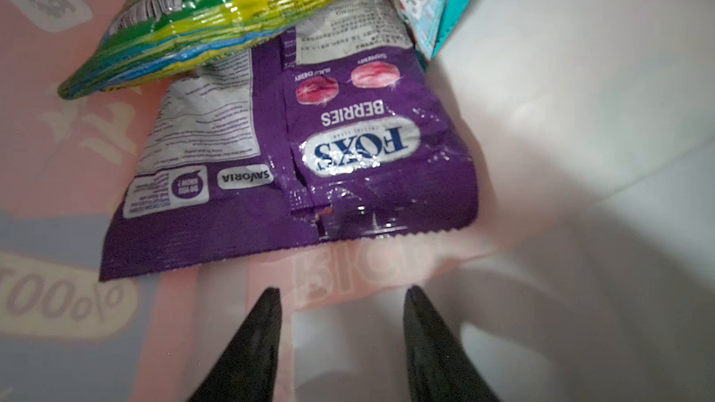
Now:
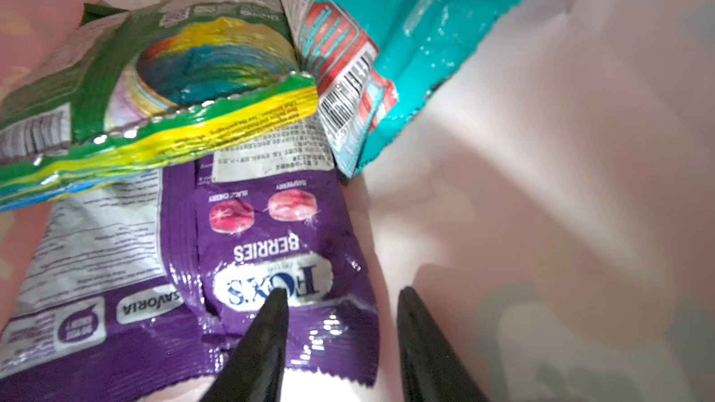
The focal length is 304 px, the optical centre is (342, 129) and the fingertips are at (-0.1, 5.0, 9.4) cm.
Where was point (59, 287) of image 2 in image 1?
[171, 154]
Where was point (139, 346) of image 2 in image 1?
[238, 213]
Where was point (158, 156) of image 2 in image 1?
[253, 18]
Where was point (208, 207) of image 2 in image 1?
[294, 86]
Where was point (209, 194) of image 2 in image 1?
[295, 74]
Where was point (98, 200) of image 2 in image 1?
[198, 89]
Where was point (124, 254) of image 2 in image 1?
[220, 136]
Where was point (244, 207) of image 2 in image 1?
[329, 80]
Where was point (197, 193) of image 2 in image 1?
[284, 75]
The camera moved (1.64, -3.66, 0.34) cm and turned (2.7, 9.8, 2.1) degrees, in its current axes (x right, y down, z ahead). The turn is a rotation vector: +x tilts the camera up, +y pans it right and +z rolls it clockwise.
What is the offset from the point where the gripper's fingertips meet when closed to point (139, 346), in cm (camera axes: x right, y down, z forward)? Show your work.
In image 1: (238, 213)
Lens distortion: small
Without the rotation = (238, 213) rotated by (-2.7, -9.8, -2.1) degrees = (177, 241)
Parallax in y = 241 - 346 = -105 px
Pixels from centre = 241 - 129 = 112 px
Depth = (focal length * move down - pixels from centre * move ahead) / parallax = (304 * (-3.66) - 112 * 0.34) / (-105) = (-1112.64 - 38.08) / (-105) = -1150.72 / (-105) = 11.0 cm
Right of the camera: about -7.4 cm
Down from the camera: about 7.4 cm
From the fingertips = (right, down, depth) - fingertips = (-7.4, 7.4, 11.0) - (-0.1, 5.0, 9.4) = (-7.3, 2.4, 1.6) cm
Between the fingers? no
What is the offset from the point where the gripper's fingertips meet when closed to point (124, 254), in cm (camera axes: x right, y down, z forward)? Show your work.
In image 1: (220, 136)
Lens distortion: small, but non-square pixels can throw off triangulation
Depth by eye: about 12.7 cm
Right of the camera: about -9.2 cm
Down from the camera: about 4.9 cm
From the fingertips = (right, down, depth) - fingertips = (-9.2, 4.9, 12.7) - (-0.1, 5.0, 9.4) = (-9.1, -0.1, 3.3) cm
Between the fingers? no
